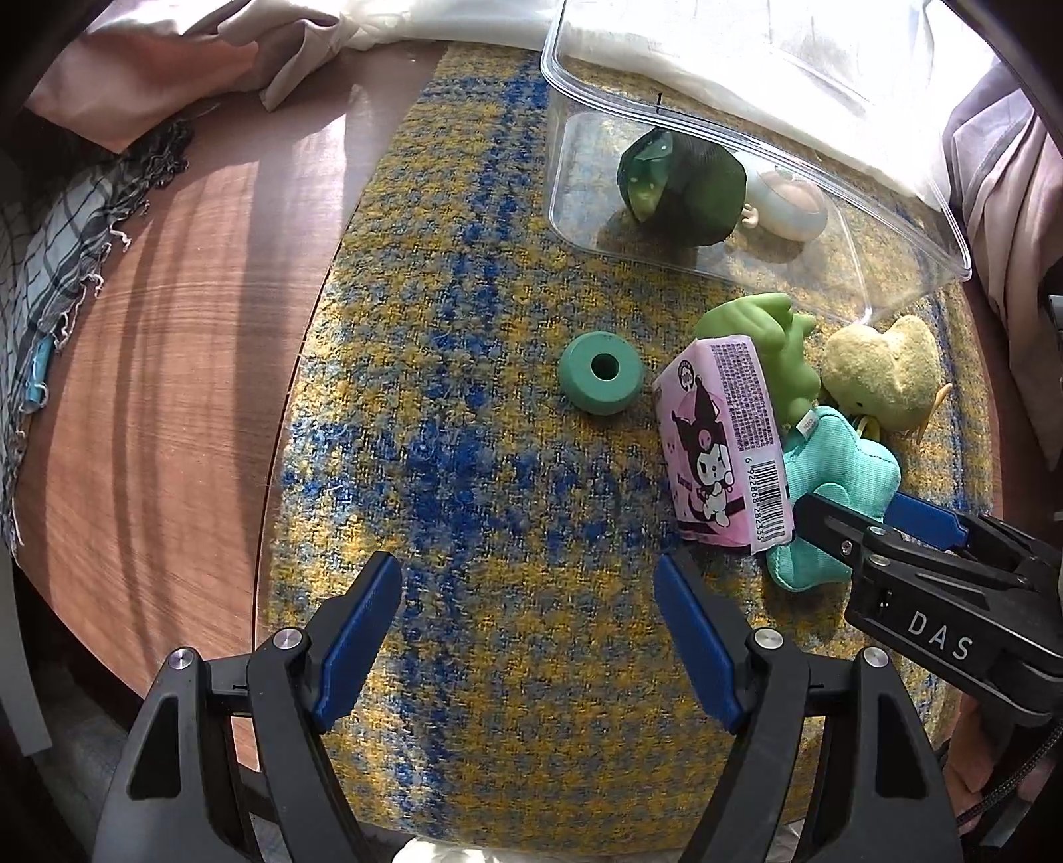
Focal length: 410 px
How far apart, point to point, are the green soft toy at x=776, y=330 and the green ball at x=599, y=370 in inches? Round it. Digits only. 3
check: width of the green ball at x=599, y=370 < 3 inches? Yes.
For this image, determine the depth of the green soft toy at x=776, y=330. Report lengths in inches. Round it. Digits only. 5
